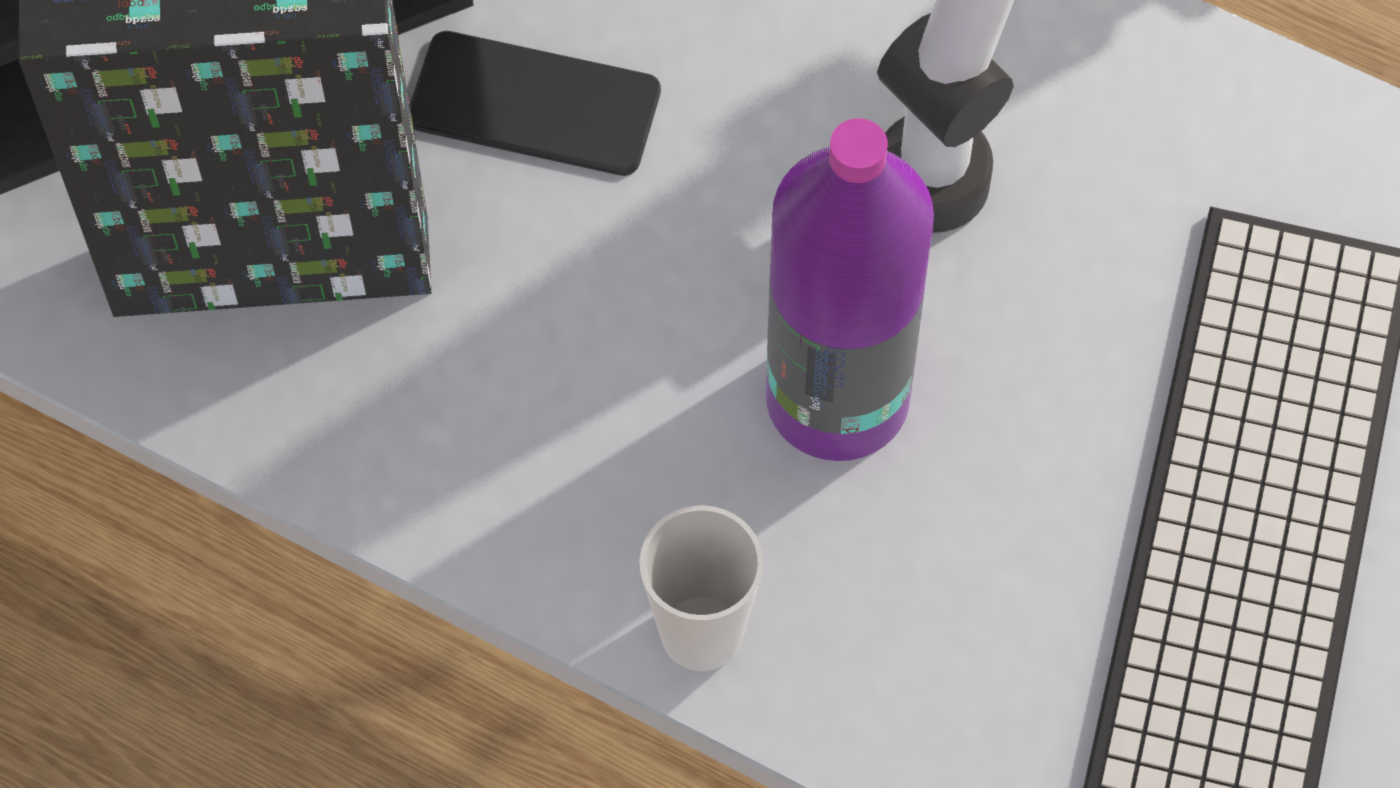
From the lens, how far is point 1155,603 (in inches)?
75.94

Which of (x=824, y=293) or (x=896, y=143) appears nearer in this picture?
(x=824, y=293)

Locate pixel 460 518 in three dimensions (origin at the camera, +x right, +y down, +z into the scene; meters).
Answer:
(-0.143, 0.074, 1.972)

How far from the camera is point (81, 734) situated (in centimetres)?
257.8

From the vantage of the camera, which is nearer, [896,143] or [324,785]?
[896,143]

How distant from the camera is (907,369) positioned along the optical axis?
6.291 ft

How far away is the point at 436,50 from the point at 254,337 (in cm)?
22.6

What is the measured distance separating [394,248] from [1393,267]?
0.610 m

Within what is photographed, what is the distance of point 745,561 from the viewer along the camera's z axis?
1.875m

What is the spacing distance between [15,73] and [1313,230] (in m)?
0.820

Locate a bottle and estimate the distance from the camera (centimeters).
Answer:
(846, 294), 178.6 centimeters

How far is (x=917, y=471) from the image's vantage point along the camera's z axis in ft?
6.508

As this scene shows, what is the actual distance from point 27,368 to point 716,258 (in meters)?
0.428

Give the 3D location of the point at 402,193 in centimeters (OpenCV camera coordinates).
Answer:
(-17.3, -11.7, 191.6)

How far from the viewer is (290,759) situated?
2569 mm

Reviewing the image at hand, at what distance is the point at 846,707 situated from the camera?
192.0 centimetres

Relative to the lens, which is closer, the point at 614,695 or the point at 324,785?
the point at 614,695

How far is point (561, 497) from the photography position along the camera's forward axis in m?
1.977

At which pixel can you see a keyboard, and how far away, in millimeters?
[1253,513], 1953 millimeters
